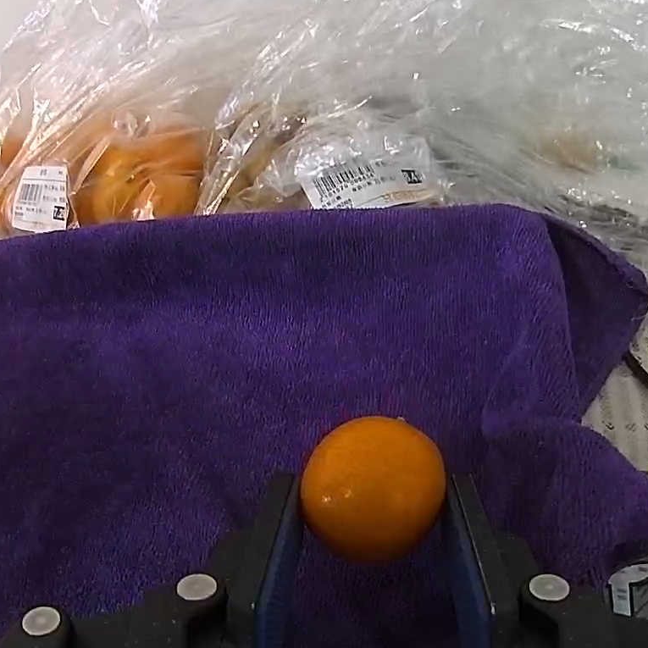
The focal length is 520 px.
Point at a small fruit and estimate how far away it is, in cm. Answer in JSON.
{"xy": [373, 485], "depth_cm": 10.2}
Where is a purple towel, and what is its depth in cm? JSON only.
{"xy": [105, 394], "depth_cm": 17.1}
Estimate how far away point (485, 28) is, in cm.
18.9
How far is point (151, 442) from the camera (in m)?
0.157
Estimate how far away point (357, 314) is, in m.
0.178
